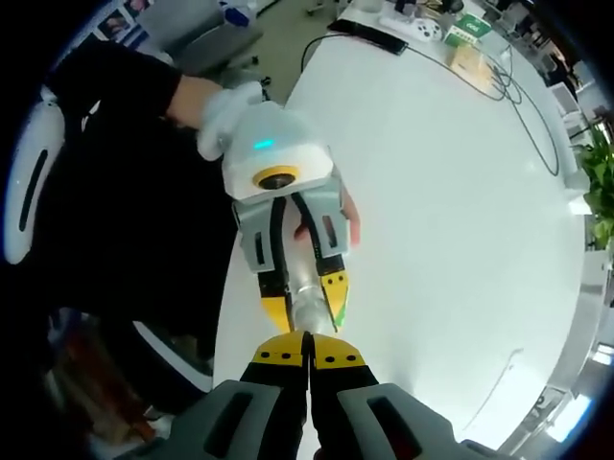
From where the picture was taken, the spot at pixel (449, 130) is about 24.0 centimetres away.
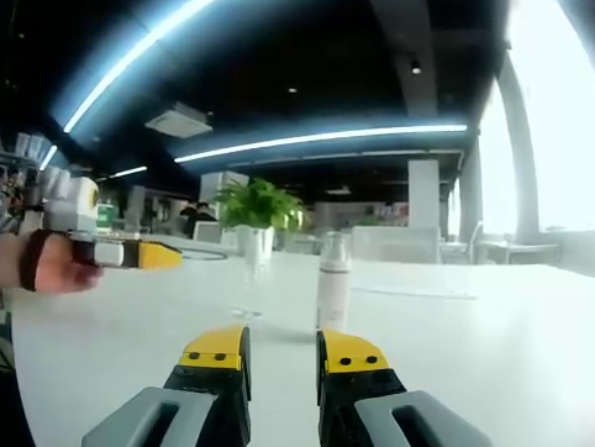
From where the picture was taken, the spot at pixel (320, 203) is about 561.3 centimetres away.
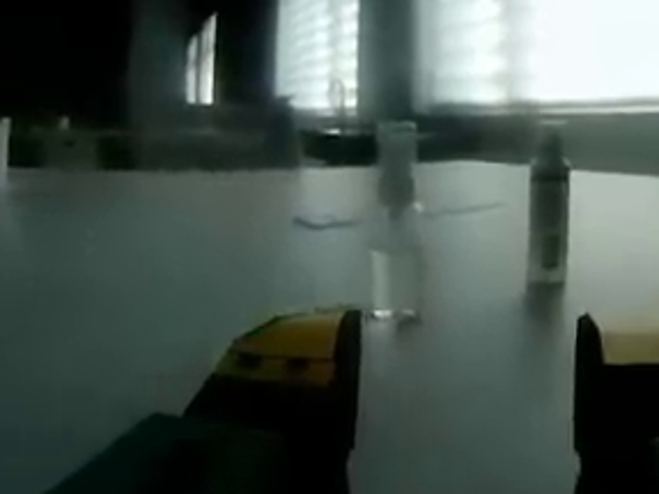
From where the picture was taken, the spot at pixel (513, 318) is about 28.8 centimetres away.
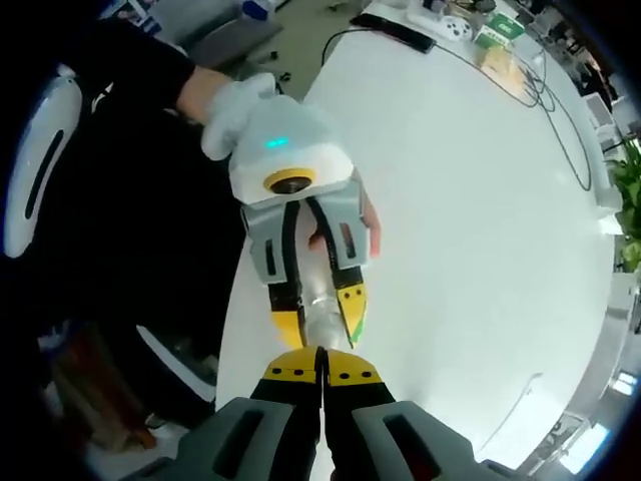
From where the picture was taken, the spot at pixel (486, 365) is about 21.9 centimetres away.
